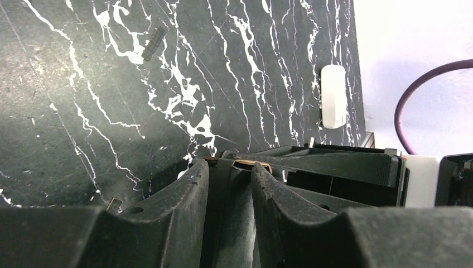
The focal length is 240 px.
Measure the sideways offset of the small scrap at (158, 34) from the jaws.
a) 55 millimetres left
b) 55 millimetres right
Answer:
a)
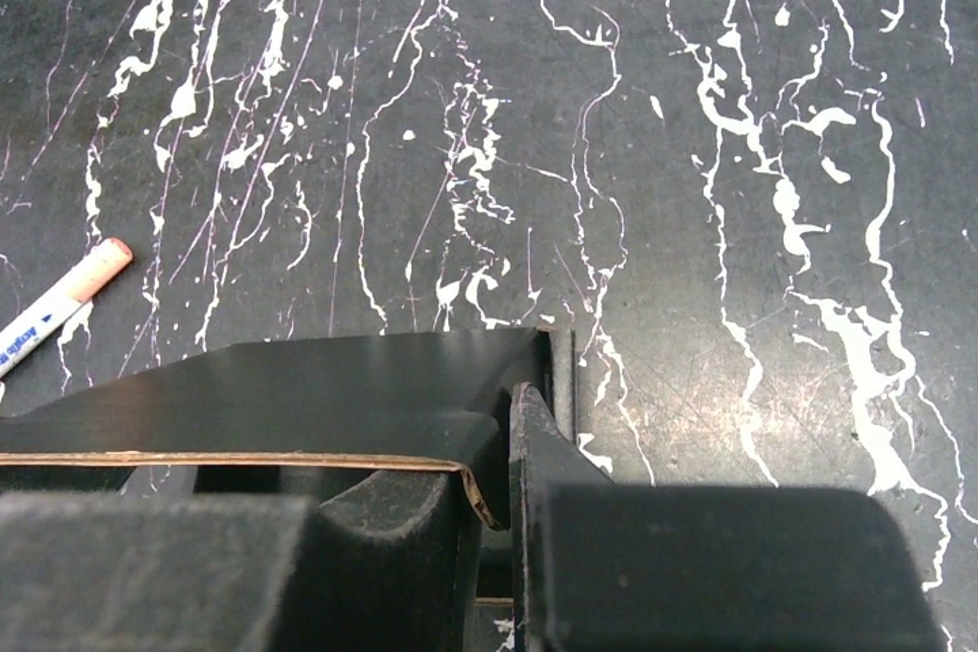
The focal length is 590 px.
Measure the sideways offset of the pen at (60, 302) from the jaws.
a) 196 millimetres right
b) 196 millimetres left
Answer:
b)
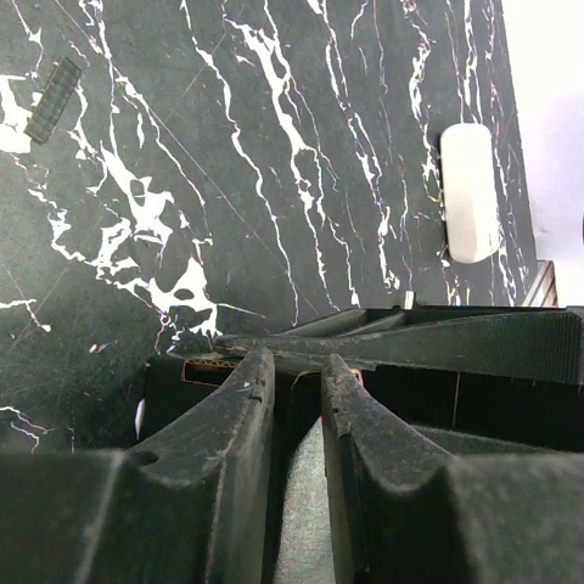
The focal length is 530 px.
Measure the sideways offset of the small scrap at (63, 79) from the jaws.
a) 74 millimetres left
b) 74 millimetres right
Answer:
a)
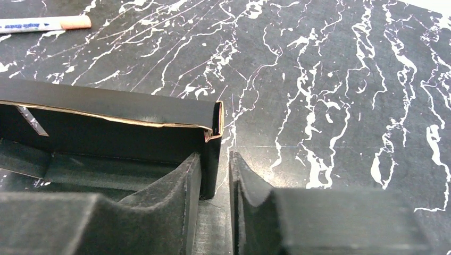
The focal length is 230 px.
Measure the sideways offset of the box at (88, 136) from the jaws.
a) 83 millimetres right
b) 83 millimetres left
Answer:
b)
